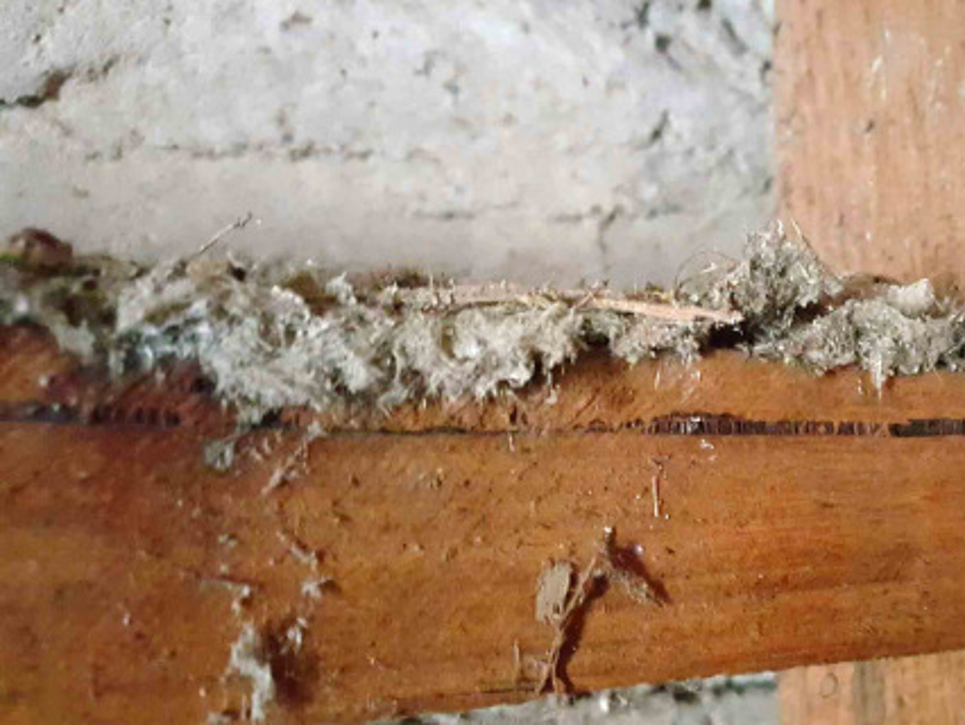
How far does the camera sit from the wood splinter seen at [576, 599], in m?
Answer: 0.283 metres.
